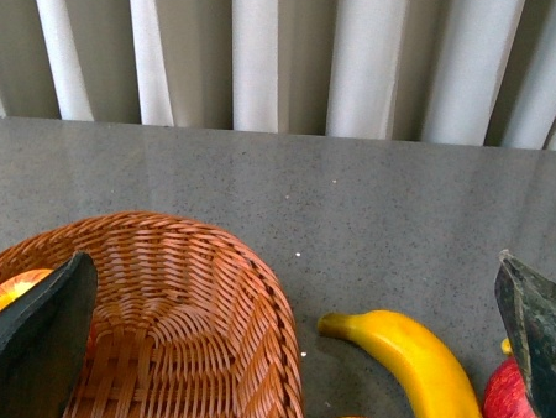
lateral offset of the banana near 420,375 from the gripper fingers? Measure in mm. right by 109
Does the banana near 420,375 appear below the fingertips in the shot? yes
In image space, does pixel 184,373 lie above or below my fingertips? below
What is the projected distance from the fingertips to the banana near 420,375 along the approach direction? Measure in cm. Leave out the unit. 14
